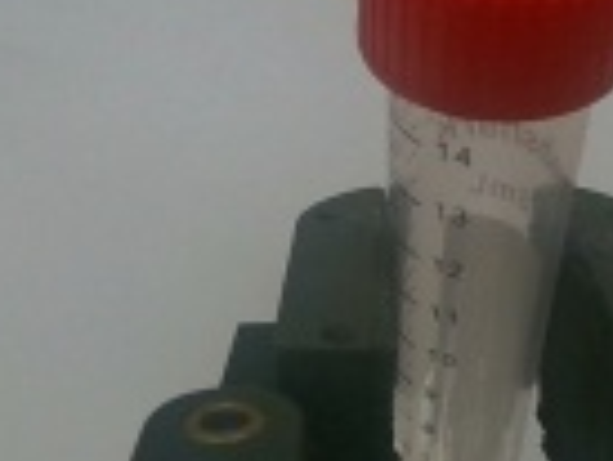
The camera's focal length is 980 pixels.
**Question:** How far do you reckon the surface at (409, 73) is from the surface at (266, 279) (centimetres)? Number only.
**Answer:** 22.8

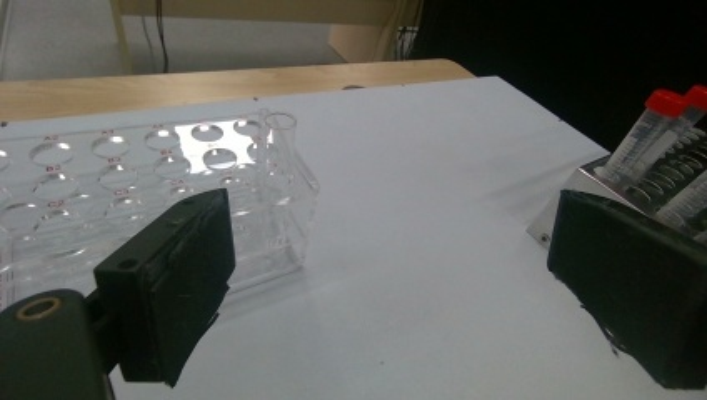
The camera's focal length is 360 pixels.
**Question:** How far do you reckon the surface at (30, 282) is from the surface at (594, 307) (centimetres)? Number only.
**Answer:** 20.9

